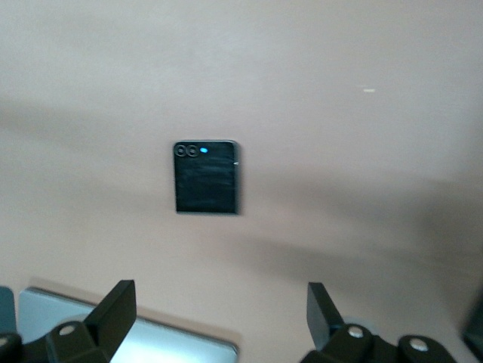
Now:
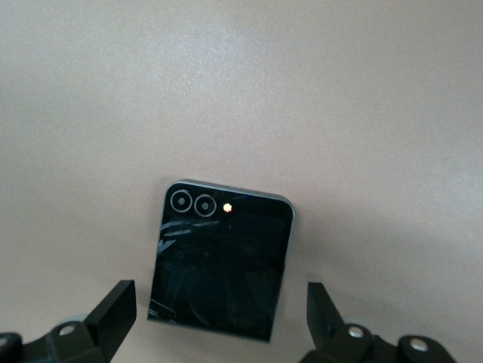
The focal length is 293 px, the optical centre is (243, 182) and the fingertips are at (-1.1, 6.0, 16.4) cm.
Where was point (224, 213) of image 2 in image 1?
[202, 153]
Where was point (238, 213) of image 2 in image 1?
[209, 152]
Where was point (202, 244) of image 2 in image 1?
[195, 171]
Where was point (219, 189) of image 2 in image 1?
[198, 141]
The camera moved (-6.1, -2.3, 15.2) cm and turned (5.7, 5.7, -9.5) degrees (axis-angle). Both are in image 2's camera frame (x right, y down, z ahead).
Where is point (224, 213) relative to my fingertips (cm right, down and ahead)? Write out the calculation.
In image 1: (202, 153)
Lens distortion: small
Corrected for the turn = (202, 153) rotated by (-5.7, -5.7, 9.5) degrees = (175, 173)
Disparity in x = 175 - 224 = -49 px
Pixels from centre = 175 - 243 = -68 px
Depth = (focal length * move right - pixels from centre * move ahead) / disparity = (293 * (-6.1) - (-68) * 15.2) / (-49) = (-1787.3 - (-1033.6)) / (-49) = -753.7 / (-49) = 15.4 cm
Right of the camera = (x - centre x) * depth / focal length = (224 - 243) * 15.4 / 293 = -1.0 cm
Down from the camera = (y - centre y) * depth / focal length = (213 - 182) * 15.4 / 293 = 1.6 cm
Offset = (right, down, depth) - fingertips = (-1.0, 1.6, 15.4) - (-1.1, 6.0, 16.4) = (0.1, -4.4, -1.0) cm
Between the fingers? no
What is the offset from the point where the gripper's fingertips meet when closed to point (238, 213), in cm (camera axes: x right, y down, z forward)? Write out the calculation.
In image 1: (209, 152)
Lens distortion: small
Corrected for the turn = (209, 152) rotated by (-5.7, -5.7, 9.5) degrees = (183, 173)
Disparity in x = 183 - 238 = -55 px
Pixels from centre = 183 - 243 = -60 px
Depth = (focal length * move right - pixels from centre * move ahead) / disparity = (293 * (-6.1) - (-60) * 15.2) / (-55) = (-1787.3 - (-912)) / (-55) = -875.3 / (-55) = 15.9 cm
Right of the camera = (x - centre x) * depth / focal length = (238 - 243) * 15.9 / 293 = -0.3 cm
Down from the camera = (y - centre y) * depth / focal length = (213 - 182) * 15.9 / 293 = 1.7 cm
Offset = (right, down, depth) - fingertips = (-0.3, 1.7, 15.9) - (-1.1, 6.0, 16.4) = (0.8, -4.3, -0.5) cm
Between the fingers? no
